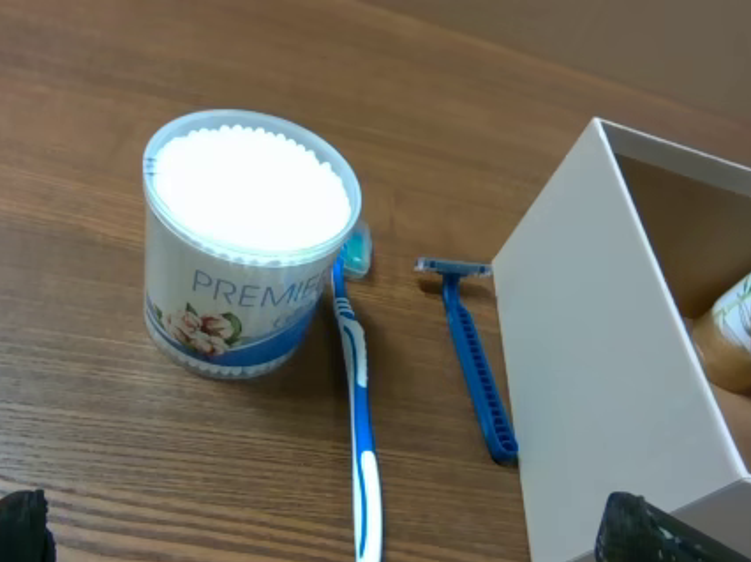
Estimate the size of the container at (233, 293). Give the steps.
Real size ≈ 10.8 cm
Endpoints: (252, 113), (252, 376)
Size in the image = 376 - 113 = 263 px
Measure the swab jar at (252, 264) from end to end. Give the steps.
Real size ≈ 10.8 cm
Endpoints: (252, 113), (252, 376)
Size in the image = 376 - 113 = 263 px
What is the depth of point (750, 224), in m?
0.30
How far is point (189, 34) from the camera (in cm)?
42.1
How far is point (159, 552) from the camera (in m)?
0.20
